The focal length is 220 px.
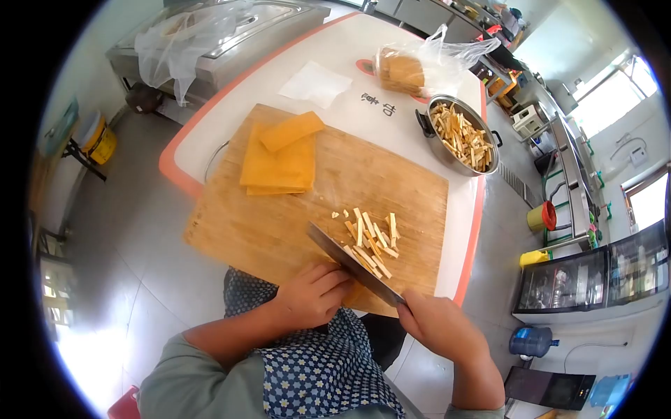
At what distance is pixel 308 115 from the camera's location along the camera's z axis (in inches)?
15.94

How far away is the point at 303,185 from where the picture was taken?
1.206 feet

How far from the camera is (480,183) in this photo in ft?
1.847

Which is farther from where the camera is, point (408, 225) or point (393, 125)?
point (393, 125)

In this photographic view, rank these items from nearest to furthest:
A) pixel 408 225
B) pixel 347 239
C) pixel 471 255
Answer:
pixel 347 239
pixel 408 225
pixel 471 255

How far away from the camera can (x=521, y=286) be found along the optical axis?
4.639ft

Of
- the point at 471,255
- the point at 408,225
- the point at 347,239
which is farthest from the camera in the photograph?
the point at 471,255

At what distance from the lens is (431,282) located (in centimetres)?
39.5

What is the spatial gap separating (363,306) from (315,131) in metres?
0.343

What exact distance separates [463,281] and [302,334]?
37.7cm

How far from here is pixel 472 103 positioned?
691 mm

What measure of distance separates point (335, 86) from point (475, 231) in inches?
21.08

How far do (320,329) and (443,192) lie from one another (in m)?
0.430

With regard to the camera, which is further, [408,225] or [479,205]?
[479,205]

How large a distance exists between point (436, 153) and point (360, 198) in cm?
26.2

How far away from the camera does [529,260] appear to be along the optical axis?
60.15 inches

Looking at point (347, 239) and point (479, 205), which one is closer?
point (347, 239)

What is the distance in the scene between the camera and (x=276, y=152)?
0.363 m

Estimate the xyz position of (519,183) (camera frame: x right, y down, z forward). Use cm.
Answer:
(192.9, -35.7, 197.6)

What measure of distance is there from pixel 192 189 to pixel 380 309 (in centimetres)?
41.1

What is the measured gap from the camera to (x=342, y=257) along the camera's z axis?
1.190ft

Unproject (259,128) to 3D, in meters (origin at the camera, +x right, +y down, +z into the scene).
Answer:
(-0.187, -0.167, 0.367)

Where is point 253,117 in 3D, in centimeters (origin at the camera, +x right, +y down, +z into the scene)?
(-21.2, -20.1, 38.1)
